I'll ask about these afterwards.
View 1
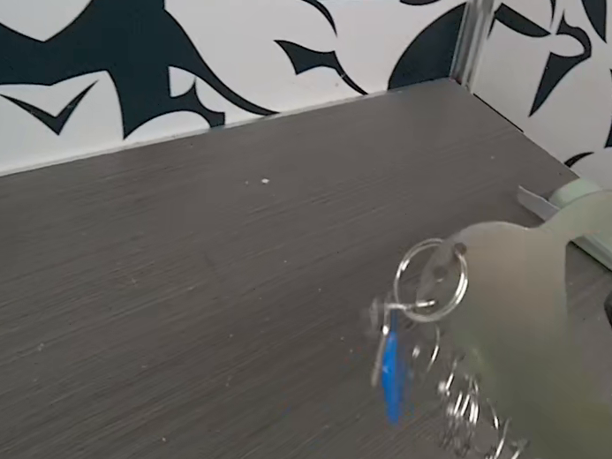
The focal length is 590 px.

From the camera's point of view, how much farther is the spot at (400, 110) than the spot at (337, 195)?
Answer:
6.2 inches.
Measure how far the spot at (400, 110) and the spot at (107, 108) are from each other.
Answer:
14.7 inches.
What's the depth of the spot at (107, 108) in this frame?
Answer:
28.5 inches.
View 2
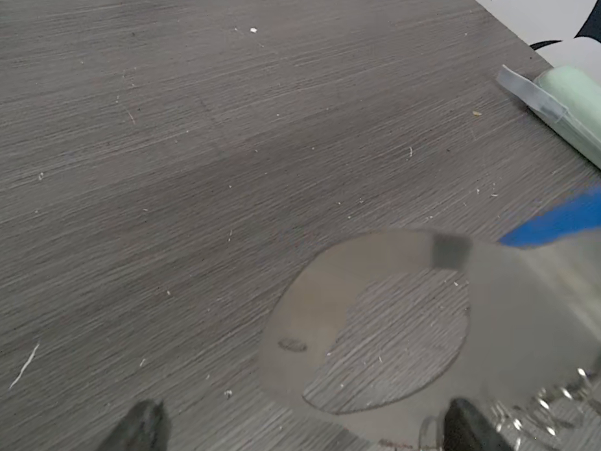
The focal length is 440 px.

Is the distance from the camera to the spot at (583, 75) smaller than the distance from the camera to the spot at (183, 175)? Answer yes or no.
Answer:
No.
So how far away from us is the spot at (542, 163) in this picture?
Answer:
18.5 inches.
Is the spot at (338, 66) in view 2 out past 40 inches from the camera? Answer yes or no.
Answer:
No.
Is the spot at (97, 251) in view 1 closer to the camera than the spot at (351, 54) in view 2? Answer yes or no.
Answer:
No.
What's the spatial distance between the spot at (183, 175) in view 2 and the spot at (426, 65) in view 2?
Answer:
13.2 inches.
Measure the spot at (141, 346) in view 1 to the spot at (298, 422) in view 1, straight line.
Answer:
5.5 inches.
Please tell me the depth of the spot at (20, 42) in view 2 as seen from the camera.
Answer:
14.5 inches.
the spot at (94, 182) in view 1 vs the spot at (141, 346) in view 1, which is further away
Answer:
The spot at (94, 182) in view 1.
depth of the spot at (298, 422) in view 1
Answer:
19.1 inches.
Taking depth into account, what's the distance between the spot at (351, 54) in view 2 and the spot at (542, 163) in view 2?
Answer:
9.4 inches.
